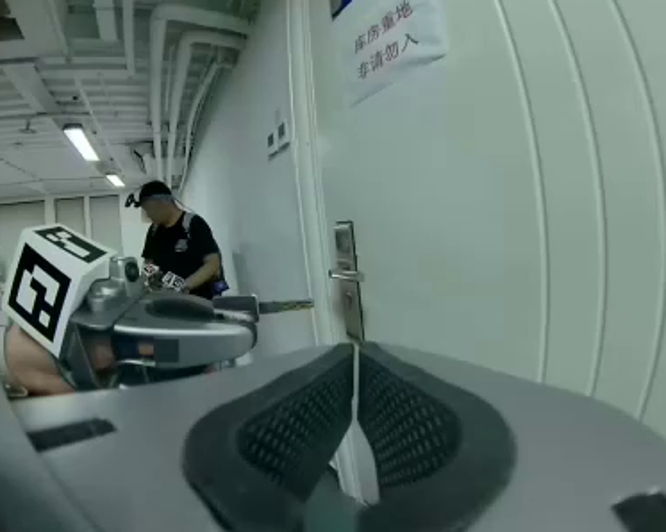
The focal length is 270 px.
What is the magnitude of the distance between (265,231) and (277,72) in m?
0.680

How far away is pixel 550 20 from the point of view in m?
0.201

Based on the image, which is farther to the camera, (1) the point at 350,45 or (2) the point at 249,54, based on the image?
(2) the point at 249,54

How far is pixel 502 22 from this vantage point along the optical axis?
255 mm

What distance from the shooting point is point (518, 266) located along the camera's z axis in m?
0.352

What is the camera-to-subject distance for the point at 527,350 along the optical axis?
0.361 m

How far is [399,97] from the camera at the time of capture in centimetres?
46.2

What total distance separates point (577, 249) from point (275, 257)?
104.8 cm

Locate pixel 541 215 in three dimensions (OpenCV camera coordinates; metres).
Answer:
(0.288, -0.061, 0.305)

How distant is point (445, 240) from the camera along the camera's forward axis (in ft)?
1.494

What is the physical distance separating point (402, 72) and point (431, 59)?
0.237 ft

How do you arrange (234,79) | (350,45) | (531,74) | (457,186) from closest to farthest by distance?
(531,74) < (457,186) < (350,45) < (234,79)

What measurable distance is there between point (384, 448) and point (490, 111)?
0.437 m

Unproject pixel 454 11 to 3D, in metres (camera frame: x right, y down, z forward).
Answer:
(0.203, -0.430, 0.308)

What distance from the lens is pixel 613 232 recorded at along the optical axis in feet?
0.759

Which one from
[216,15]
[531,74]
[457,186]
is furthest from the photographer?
[216,15]

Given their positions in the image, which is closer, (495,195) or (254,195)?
(495,195)

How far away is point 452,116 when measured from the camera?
0.381 metres

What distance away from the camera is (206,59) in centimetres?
144.7

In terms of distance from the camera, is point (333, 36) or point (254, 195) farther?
point (254, 195)

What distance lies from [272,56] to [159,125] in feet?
6.563

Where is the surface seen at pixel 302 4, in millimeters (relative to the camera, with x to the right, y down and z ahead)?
(-131, -894, 675)

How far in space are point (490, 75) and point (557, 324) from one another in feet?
1.271
